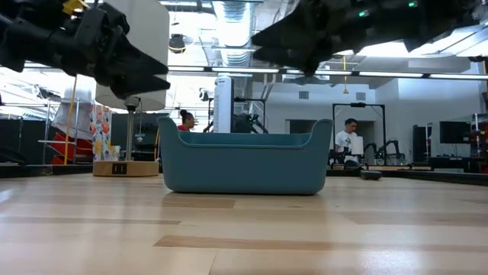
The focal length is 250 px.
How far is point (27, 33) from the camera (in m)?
0.328
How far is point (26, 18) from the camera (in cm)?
34.1
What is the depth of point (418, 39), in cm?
30.8
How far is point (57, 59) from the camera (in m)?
0.335
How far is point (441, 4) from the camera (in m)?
0.306
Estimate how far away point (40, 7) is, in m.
0.333
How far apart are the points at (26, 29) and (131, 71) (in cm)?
14.7
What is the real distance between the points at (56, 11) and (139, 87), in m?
0.145
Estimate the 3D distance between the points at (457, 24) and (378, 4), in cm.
10.6
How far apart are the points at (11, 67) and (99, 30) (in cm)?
16.4
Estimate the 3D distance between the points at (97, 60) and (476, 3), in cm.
47.3
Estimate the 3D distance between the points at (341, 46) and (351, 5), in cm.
8.6
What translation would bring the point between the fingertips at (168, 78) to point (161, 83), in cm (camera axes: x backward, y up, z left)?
-2.4, -0.3, 1.9
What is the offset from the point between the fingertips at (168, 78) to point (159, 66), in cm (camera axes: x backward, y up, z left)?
3.5, 0.8, 0.1
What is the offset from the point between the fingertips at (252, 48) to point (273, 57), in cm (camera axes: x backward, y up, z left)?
-2.0, -0.6, -3.0
